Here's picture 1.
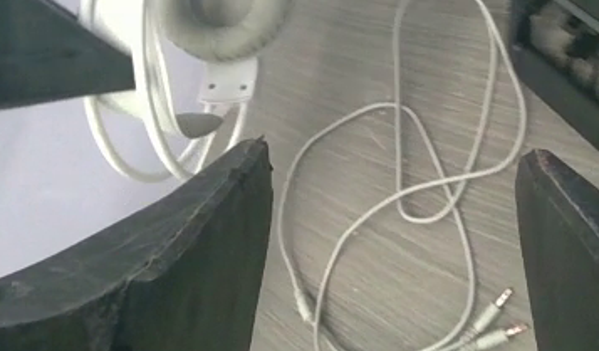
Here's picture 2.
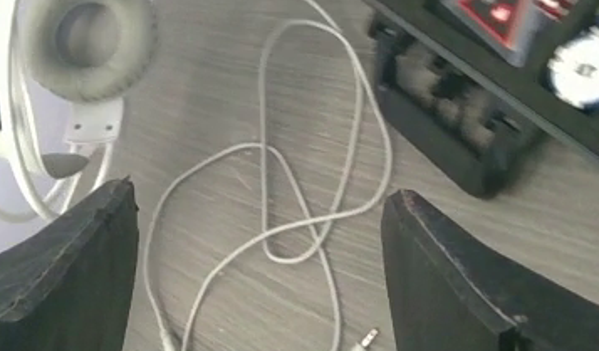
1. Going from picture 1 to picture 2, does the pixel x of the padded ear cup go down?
yes
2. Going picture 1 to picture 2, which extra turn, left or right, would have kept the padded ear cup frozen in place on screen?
left
